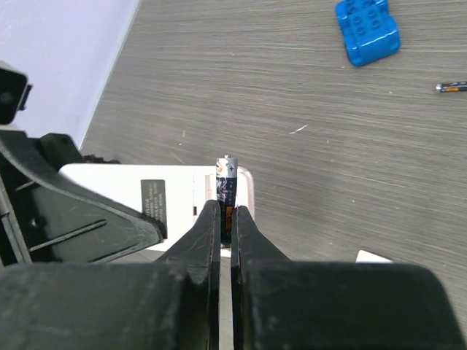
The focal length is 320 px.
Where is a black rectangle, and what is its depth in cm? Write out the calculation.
Position in the image: (152, 186)
Endpoints: (142, 209), (166, 208)
Apparent span = √((166 − 142)² + (209 − 208)²) = 24 px
Real span ≈ 1.5 cm
Depth = focal length × real span / apparent span = 320 × 1.5 / 24 = 20.0 cm
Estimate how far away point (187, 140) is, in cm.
49.3
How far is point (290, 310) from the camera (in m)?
0.03
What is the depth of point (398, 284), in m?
0.03
